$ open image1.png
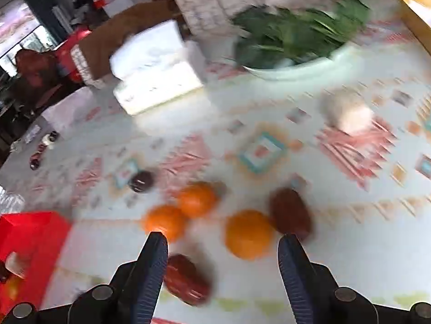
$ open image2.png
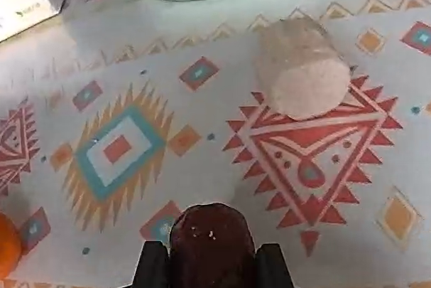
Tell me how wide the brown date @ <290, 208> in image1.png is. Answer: 2.8cm
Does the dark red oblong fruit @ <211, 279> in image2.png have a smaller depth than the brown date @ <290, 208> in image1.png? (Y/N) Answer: Y
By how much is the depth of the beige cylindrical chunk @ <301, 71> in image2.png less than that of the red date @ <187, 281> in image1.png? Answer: 2.9cm
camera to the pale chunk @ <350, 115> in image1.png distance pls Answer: 21.7cm
